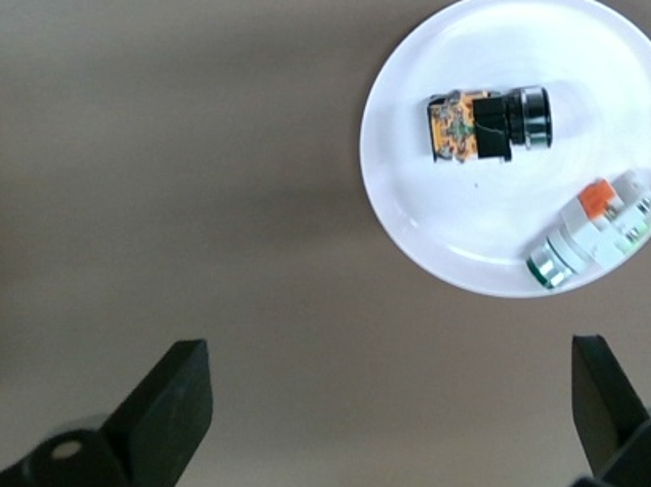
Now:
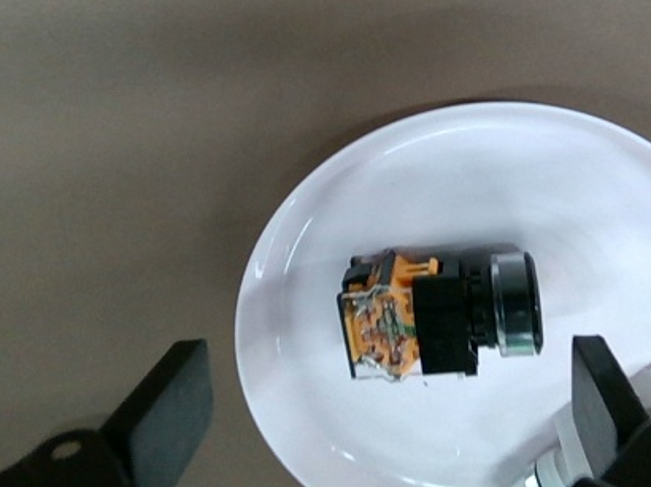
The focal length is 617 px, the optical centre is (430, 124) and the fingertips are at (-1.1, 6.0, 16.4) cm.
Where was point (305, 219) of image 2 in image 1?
[404, 68]
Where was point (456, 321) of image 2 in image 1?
[500, 120]
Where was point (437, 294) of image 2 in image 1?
[488, 106]
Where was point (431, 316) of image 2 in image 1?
[485, 118]
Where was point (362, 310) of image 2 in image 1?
[442, 116]
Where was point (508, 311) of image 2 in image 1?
[532, 119]
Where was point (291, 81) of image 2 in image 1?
out of view
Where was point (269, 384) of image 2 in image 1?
[377, 176]
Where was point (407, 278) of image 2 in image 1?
[468, 102]
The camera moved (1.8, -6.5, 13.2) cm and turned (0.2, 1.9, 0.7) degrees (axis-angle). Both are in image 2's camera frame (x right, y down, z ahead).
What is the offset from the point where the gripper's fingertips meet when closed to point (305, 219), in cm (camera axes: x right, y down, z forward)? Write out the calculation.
Same point in image 1: (404, 68)
Lens distortion: small
Without the rotation = (404, 68) rotated by (-0.2, -1.9, -0.7) degrees = (383, 71)
Shift in y = 71 - 219 = -148 px
Pixels from centre = 71 - 124 = -53 px
Depth = (focal length * move down - pixels from centre * move ahead) / shift = (617 * (-6.5) - (-53) * 13.2) / (-148) = (-4010.5 - (-699.6)) / (-148) = -3310.9 / (-148) = 22.4 cm
Right of the camera = (x - centre x) * depth / focal length = (305 - 430) * 22.4 / 617 = -4.5 cm
Down from the camera = (y - centre y) * depth / focal length = (219 - 124) * 22.4 / 617 = 3.4 cm
From the fingertips = (right, down, depth) - fingertips = (-4.5, 3.4, 22.4) - (-1.1, 6.0, 16.4) = (-3.4, -2.6, 6.0) cm
Between the fingers? no
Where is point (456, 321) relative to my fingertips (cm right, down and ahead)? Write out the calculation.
Same point in image 1: (500, 120)
Lens distortion: small
Without the rotation = (500, 120) rotated by (-0.2, -1.9, -0.7) degrees = (479, 121)
Shift in y = 121 - 321 = -200 px
Pixels from centre = 121 - 124 = -3 px
Depth = (focal length * move down - pixels from centre * move ahead) / shift = (617 * (-6.5) - (-3) * 13.2) / (-200) = (-4010.5 - (-39.6)) / (-200) = -3970.9 / (-200) = 19.9 cm
Right of the camera = (x - centre x) * depth / focal length = (456 - 430) * 19.9 / 617 = 0.8 cm
Down from the camera = (y - centre y) * depth / focal length = (321 - 124) * 19.9 / 617 = 6.4 cm
From the fingertips = (right, down, depth) - fingertips = (0.8, 6.4, 19.9) - (-1.1, 6.0, 16.4) = (1.9, 0.4, 3.5) cm
Between the fingers? no
